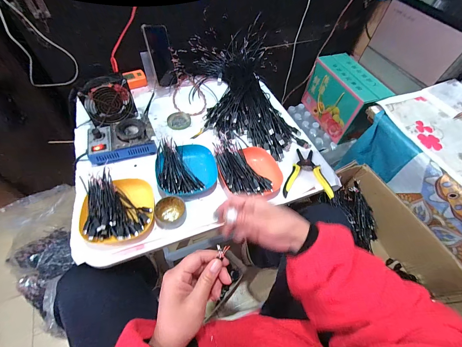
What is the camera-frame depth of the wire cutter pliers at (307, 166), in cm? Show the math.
Opposite edges: (282, 191), (333, 191)
Real size parallel to the image plane ≈ 13.0 cm
Size in the image = 333 − 282 = 51 px
Focal length ≈ 230 px
Distance = focal length × real size ÷ size in the image = 230 × 13.0 ÷ 51 = 58.6 cm
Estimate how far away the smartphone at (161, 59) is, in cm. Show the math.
Opposite edges: (152, 24), (169, 86)
Real size parallel to the image plane ≈ 19.4 cm
Size in the image = √((169 − 152)² + (86 − 24)²) = 64 px
Distance = focal length × real size ÷ size in the image = 230 × 19.4 ÷ 64 = 69.7 cm
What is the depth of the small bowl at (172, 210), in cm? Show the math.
Opposite edges: (170, 196), (170, 229)
Real size parallel to the image plane ≈ 7.0 cm
Size in the image = 229 − 196 = 33 px
Distance = focal length × real size ÷ size in the image = 230 × 7.0 ÷ 33 = 48.8 cm
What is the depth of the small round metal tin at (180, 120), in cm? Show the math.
Opposite edges: (166, 120), (191, 120)
Real size parallel to the image plane ≈ 7.1 cm
Size in the image = 191 − 166 = 25 px
Distance = focal length × real size ÷ size in the image = 230 × 7.1 ÷ 25 = 65.3 cm
